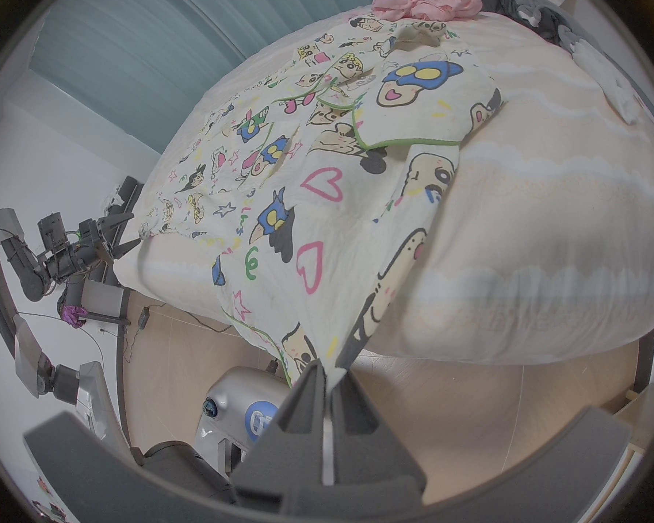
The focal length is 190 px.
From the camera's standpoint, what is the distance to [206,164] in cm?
24.3

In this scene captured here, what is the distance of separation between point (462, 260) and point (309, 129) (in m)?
0.152

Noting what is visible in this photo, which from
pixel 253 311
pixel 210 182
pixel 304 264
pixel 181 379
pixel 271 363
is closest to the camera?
pixel 304 264

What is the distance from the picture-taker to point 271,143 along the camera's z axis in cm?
17.4

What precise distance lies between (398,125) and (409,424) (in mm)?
610

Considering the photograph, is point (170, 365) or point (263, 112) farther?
point (170, 365)

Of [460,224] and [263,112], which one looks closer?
[460,224]

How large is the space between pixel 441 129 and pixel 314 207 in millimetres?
81

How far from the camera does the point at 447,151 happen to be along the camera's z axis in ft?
0.257

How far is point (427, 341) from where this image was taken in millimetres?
101

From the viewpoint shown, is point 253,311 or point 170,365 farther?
point 170,365

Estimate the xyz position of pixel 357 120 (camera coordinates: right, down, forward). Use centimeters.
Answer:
(1.8, -8.3, 9.5)

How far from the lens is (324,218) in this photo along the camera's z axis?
3.31 inches

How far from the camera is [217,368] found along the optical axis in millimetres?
697

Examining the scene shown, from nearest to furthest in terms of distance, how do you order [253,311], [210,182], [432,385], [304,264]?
[304,264]
[253,311]
[210,182]
[432,385]

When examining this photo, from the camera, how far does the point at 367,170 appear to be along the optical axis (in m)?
0.090

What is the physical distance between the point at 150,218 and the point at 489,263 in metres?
0.504

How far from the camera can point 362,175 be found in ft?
0.293

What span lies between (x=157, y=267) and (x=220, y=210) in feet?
0.712

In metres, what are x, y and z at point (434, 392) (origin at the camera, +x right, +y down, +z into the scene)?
(0.279, 0.335, 0.387)

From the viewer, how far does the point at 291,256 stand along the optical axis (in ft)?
0.293

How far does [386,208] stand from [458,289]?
0.180ft

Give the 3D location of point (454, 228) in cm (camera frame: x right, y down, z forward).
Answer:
(6.7, -1.7, 8.7)
